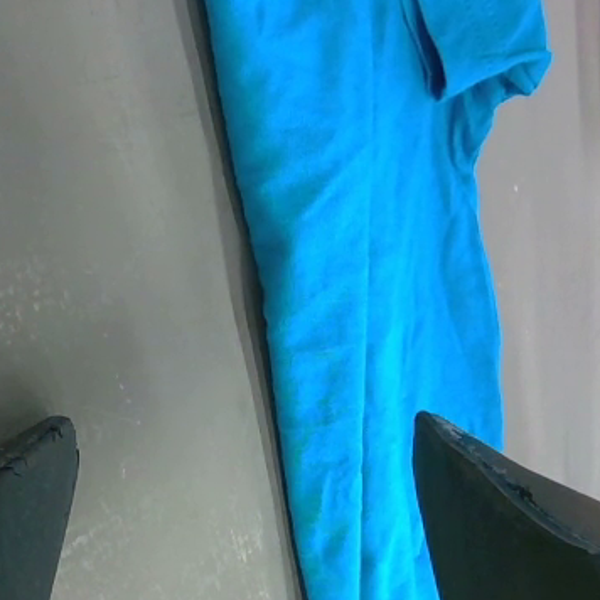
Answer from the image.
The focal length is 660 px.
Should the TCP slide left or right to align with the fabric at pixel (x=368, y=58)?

right

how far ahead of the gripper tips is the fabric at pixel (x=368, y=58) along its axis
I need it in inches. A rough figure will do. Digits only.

4

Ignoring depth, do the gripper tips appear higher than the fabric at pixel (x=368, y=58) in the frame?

no

